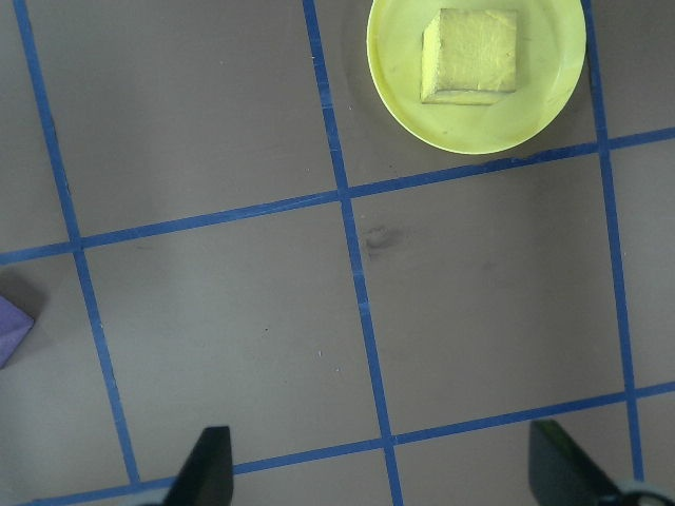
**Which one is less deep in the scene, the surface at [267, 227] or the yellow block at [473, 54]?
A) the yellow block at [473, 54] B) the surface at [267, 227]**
A

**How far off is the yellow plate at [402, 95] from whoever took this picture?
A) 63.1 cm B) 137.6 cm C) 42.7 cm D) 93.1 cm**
C

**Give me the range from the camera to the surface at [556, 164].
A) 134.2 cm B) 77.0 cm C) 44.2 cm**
C

